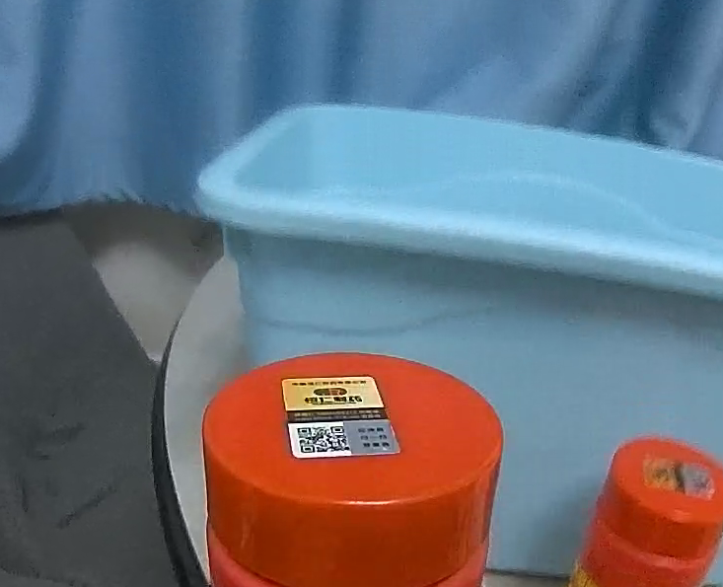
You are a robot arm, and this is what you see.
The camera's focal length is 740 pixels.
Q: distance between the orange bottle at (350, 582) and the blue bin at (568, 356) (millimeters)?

Straight-line distance, the orange bottle at (350, 582) to the blue bin at (568, 356): 184mm.

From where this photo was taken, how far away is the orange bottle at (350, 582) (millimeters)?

The range from the camera to the orange bottle at (350, 582) is 96mm.

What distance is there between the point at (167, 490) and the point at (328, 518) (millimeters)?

The direct distance between the point at (167, 490) and the point at (328, 518) works out to 305mm.

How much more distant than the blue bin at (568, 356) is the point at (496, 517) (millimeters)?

The difference in camera distance, the point at (496, 517) minus the blue bin at (568, 356), is 41mm.

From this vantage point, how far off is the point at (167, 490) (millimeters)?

The point at (167, 490) lies at roughly 373mm from the camera.

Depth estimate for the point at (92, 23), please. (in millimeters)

The camera is separated from the point at (92, 23) by 829mm.

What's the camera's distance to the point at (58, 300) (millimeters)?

In camera coordinates, the point at (58, 300) has a depth of 901mm.

